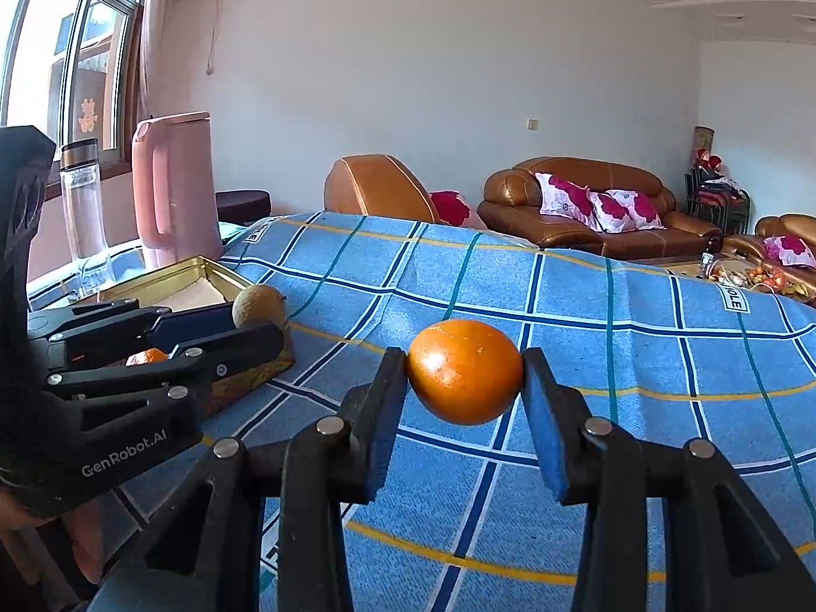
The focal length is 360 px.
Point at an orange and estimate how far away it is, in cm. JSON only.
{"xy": [464, 370], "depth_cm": 9.8}
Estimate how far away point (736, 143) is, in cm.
306.0
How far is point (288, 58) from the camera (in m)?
1.945
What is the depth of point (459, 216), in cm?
200.1
